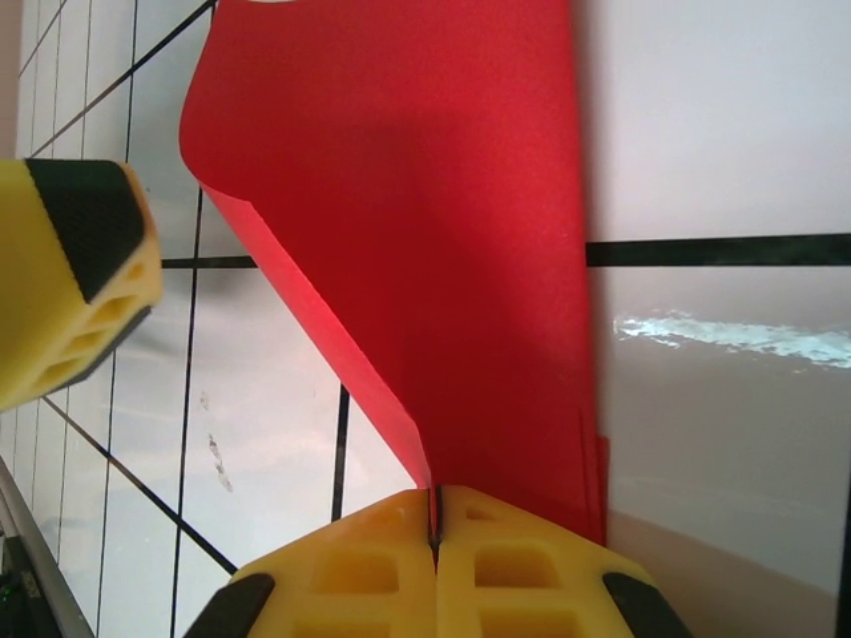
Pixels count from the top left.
TCP aim correction toward the paper seen at (439, 226)	1 millimetre right, 45 millimetres up
the paper seen at (439, 226) depth value	99 millimetres
